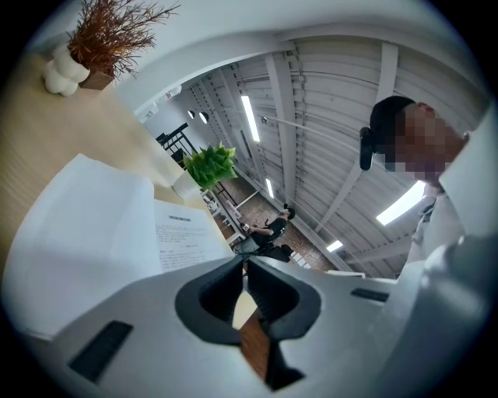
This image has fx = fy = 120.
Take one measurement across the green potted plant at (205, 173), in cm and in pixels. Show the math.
Real size: about 15.5 cm
Edge pixels: (198, 153), (211, 187)
Size in the image = sqrt((211 - 198)^2 + (187 - 153)^2) = 36 px
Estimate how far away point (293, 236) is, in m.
4.367
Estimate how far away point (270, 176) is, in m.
4.870
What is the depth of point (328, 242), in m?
3.749
